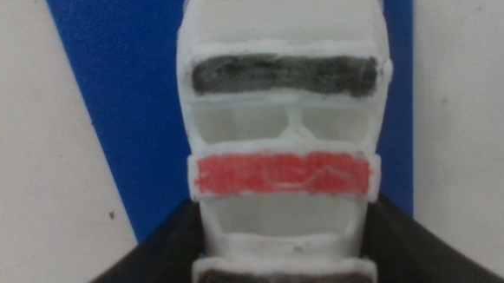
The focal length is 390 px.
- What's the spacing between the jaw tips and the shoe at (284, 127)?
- 0.039 m
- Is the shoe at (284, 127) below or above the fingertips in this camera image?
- above
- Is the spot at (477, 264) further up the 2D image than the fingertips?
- no
